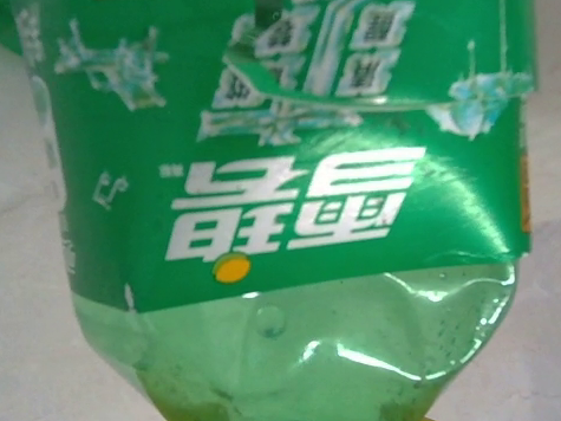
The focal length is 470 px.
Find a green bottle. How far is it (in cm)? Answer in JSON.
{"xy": [287, 155], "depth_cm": 5.3}
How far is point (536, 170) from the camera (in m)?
0.299
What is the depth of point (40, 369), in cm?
25.5
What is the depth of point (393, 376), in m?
0.062
